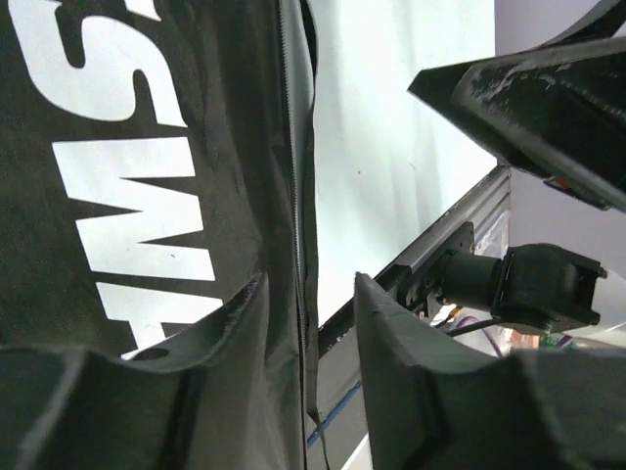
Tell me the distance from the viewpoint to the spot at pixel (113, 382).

0.040 meters

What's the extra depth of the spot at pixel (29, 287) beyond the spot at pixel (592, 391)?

0.106 meters

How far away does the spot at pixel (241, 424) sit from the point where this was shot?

0.089 meters

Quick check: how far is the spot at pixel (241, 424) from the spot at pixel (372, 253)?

0.272 meters

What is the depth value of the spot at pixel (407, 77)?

0.363 meters

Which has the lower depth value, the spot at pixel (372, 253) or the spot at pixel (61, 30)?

the spot at pixel (61, 30)

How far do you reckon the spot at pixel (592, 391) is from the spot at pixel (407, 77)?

0.374 meters

